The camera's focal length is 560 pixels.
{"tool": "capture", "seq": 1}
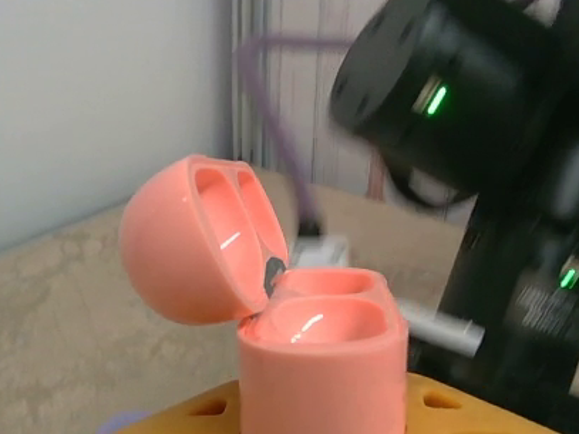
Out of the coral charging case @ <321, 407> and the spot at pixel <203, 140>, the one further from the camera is the spot at pixel <203, 140>.
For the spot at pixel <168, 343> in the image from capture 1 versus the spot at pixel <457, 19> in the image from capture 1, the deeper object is the spot at pixel <168, 343> in the image from capture 1.
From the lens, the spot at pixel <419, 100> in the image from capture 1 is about 17.3 centimeters away.
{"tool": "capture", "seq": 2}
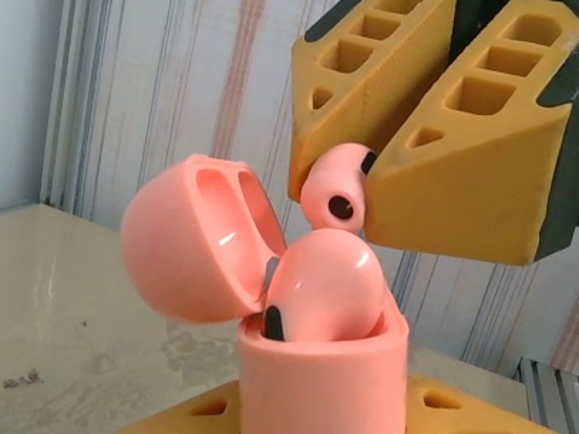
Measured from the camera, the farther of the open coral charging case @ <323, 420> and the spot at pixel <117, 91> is the spot at pixel <117, 91>.
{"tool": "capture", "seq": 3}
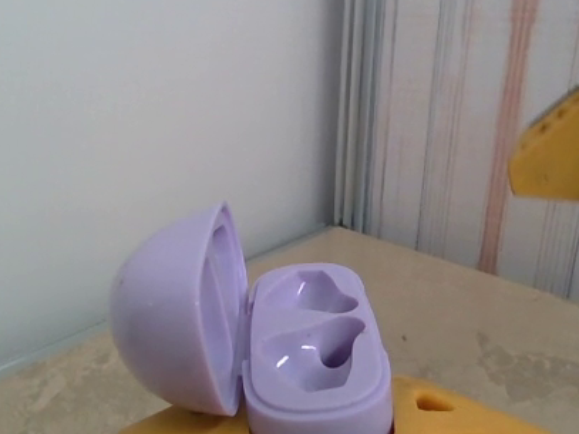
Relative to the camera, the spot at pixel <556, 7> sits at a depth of 67.7 centimeters.
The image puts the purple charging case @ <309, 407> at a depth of 6.8 centimeters.
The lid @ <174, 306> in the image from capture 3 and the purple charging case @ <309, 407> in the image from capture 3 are 2.1 centimeters apart.
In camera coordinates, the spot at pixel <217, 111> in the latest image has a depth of 77.7 centimeters.
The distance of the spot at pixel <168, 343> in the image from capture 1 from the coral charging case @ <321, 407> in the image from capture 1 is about 46.8 centimeters.
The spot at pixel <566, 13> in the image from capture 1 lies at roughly 22.4 centimeters from the camera.
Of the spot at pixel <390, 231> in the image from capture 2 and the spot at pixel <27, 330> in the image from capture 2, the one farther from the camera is the spot at pixel <27, 330> in the image from capture 2.
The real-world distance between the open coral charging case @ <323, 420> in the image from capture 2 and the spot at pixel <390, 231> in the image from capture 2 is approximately 4.8 centimeters.
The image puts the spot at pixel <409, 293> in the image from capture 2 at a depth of 74.7 centimeters.
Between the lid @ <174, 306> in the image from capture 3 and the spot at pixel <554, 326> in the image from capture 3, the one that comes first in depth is the lid @ <174, 306> in the image from capture 3.
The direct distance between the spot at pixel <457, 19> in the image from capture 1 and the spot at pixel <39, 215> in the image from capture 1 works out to 72.5 centimeters.
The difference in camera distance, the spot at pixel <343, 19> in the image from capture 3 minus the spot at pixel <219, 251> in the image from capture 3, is 78.4 centimeters.
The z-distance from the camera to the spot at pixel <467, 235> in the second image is 10.3 centimeters.
